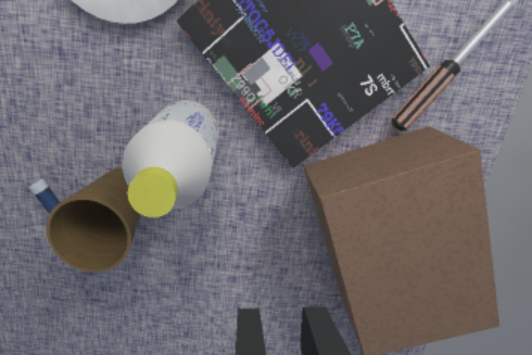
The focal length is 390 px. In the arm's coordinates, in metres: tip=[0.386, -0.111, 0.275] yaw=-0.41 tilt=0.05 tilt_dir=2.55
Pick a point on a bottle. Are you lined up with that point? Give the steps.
Bottle: pixel (172, 157)
Where the gripper would land: (250, 121)
Error right in the image ≈ -0.057 m
Error up in the image ≈ 0.006 m (as if seen from straight overhead; perspective puts the point's pixel below the landing spot)
Image right, in the arm's axes = (cos(yaw), sin(yaw)) = (cos(-0.41), sin(-0.41)) = (0.917, -0.399)
Image up, in the arm's axes = (-sin(yaw), cos(yaw)) = (0.399, 0.917)
Move = error right × image right + error up × image up = -0.057 × (0.917, -0.399) + 0.006 × (0.399, 0.917) = (-0.050, 0.028) m
Target = tip + move = (0.386, -0.111) + (-0.050, 0.028) = (0.336, -0.083) m
Length of the move = √((-0.050)² + 0.028²) = 0.057 m
Lined up (within 0.02 m)? 0.057 ≥ 0.02, so no
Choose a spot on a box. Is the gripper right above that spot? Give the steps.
Box: pixel (304, 35)
Where the gripper would land: (250, 121)
Error right in the image ≈ 0.049 m
Error up in the image ≈ 0.081 m
Image right, in the arm's axes = (cos(yaw), sin(yaw)) = (cos(-0.41), sin(-0.41)) = (0.917, -0.399)
Image up, in the arm's axes = (-sin(yaw), cos(yaw)) = (0.399, 0.917)
Move = error right × image right + error up × image up = 0.049 × (0.917, -0.399) + 0.081 × (0.399, 0.917) = (0.077, 0.055) m
Target = tip + move = (0.386, -0.111) + (0.077, 0.055) = (0.463, -0.056) m
Length of the move = √(0.077² + 0.055²) = 0.095 m
Lined up (within 0.02 m)? 0.095 ≥ 0.02, so no
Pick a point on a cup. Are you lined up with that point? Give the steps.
Cup: pixel (94, 224)
Where the gripper would land: (250, 121)
Error right in the image ≈ -0.161 m
Error up in the image ≈ -0.093 m
Image right, in the arm's axes = (cos(yaw), sin(yaw)) = (cos(-0.41), sin(-0.41)) = (0.917, -0.399)
Image up, in the arm's axes = (-sin(yaw), cos(yaw)) = (0.399, 0.917)
Move = error right × image right + error up × image up = -0.161 × (0.917, -0.399) + (-0.093) × (0.399, 0.917) = (-0.185, -0.021) m
Target = tip + move = (0.386, -0.111) + (-0.185, -0.021) = (0.201, -0.132) m
Length of the move = √((-0.185)² + (-0.021)²) = 0.186 m
Lined up (within 0.02 m)? 0.186 ≥ 0.02, so no
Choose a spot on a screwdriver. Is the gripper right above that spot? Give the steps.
Screwdriver: pixel (447, 70)
Where the gripper would land: (250, 121)
Error right in the image ≈ 0.183 m
Error up in the image ≈ 0.047 m
Image right, in the arm's axes = (cos(yaw), sin(yaw)) = (cos(-0.41), sin(-0.41)) = (0.917, -0.399)
Image up, in the arm's axes = (-sin(yaw), cos(yaw)) = (0.399, 0.917)
Move = error right × image right + error up × image up = 0.183 × (0.917, -0.399) + 0.047 × (0.399, 0.917) = (0.187, -0.030) m
Target = tip + move = (0.386, -0.111) + (0.187, -0.030) = (0.573, -0.141) m
Length of the move = √(0.187² + (-0.030)²) = 0.189 m
Lined up (within 0.02 m)? 0.189 ≥ 0.02, so no
